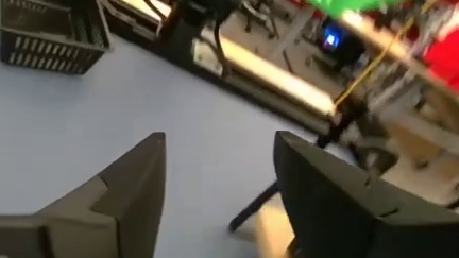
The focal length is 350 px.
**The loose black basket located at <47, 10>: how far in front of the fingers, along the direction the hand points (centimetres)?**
34.0cm

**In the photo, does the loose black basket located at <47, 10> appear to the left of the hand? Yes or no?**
yes

